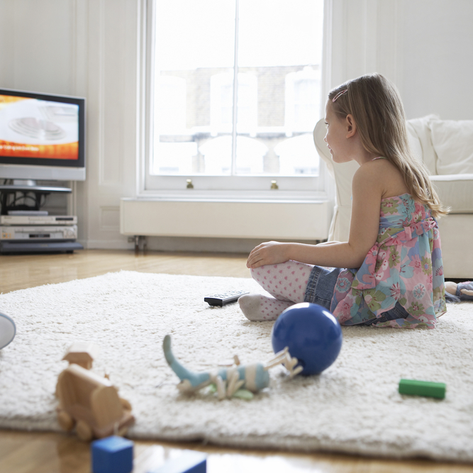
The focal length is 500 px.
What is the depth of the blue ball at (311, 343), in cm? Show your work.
Edges: (306, 302), (306, 375)
Real size ≈ 11.3 cm
Size in pixels = 375 − 302 = 73 px
Distance from the camera = focal length × real size ÷ size in pixels = 500 × 11.3 ÷ 73 = 77.4 cm
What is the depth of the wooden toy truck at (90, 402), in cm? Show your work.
Edges: (57, 418), (134, 418)
Real size ≈ 9.3 cm
Size in pixels = 134 − 57 = 77 px
Distance from the camera = focal length × real size ÷ size in pixels = 500 × 9.3 ÷ 77 = 60.4 cm
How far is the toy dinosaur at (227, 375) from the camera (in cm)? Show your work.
Edges: (164, 355), (302, 370)
Real size ≈ 19.8 cm
Size in pixels = √((302 − 164)² + (370 − 355)²) = 139 px
Distance from the camera = focal length × real size ÷ size in pixels = 500 × 19.8 ÷ 139 = 71.2 cm
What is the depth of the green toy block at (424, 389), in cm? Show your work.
Edges: (398, 386), (445, 391)
Real size ≈ 6.7 cm
Size in pixels = √((445 − 398)² + (391 − 386)²) = 47 px
Distance from the camera = focal length × real size ÷ size in pixels = 500 × 6.7 ÷ 47 = 71.3 cm
